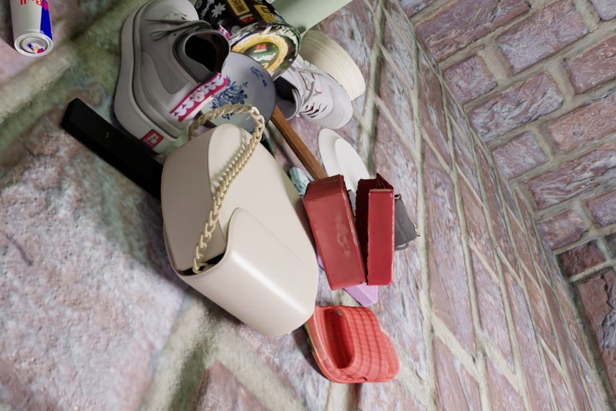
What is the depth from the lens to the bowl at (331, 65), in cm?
112.9
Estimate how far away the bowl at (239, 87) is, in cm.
81.7
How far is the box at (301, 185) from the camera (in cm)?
95.5
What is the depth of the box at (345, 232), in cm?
79.8
